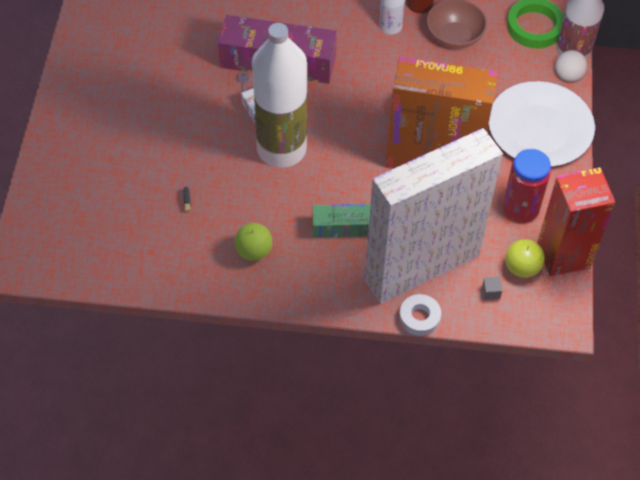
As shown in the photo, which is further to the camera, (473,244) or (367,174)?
(367,174)

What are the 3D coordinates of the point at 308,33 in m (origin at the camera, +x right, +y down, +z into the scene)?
(-0.021, -0.375, 2.290)

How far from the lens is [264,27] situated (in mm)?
2297

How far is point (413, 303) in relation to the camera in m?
2.055

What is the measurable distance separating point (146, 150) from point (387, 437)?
1047mm

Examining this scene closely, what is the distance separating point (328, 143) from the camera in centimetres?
224.7

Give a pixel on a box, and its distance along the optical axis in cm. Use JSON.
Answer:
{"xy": [255, 32], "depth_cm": 229.0}

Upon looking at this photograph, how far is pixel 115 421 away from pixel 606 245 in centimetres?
130.8

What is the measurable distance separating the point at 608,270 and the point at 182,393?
1.111m

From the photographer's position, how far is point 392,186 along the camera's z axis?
1840 mm

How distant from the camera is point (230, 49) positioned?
2286 millimetres

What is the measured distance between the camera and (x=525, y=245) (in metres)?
2.070

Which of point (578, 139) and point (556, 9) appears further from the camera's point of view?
point (556, 9)

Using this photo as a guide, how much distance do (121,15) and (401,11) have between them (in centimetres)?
53.3

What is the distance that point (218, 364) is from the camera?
3036 millimetres

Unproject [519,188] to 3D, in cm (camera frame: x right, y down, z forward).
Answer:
(32.9, -8.5, 207.7)

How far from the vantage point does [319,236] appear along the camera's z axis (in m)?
2.138

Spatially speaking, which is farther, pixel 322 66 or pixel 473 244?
pixel 322 66
